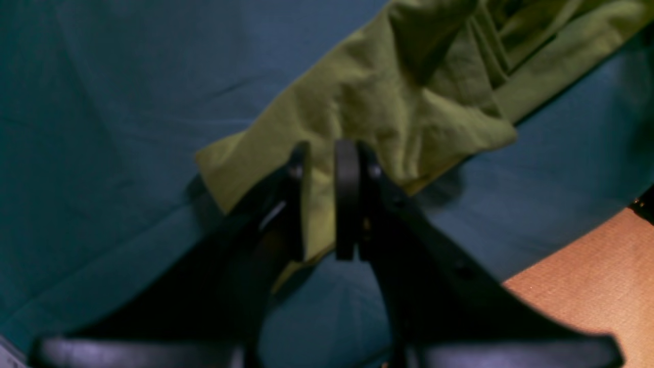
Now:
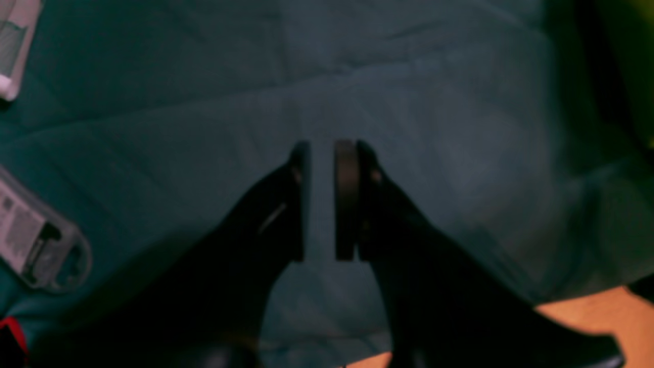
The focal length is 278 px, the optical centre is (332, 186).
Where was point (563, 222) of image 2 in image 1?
hidden
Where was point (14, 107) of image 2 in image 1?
out of view
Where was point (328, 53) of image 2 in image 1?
[175, 192]
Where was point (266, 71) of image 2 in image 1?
[137, 221]
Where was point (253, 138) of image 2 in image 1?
[142, 274]
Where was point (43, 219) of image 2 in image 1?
out of view
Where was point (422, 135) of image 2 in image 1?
hidden
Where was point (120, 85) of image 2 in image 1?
[43, 268]
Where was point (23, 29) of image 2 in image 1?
out of view
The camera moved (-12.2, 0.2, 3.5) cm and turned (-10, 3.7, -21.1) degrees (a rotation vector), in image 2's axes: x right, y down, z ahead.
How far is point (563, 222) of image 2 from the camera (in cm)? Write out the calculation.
Same point in image 1: hidden, so can't triangulate
Estimated depth ≈ 17.2 cm
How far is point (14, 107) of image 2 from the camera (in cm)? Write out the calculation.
Same point in image 1: out of view, so can't triangulate
Estimated depth ≈ 18.2 cm
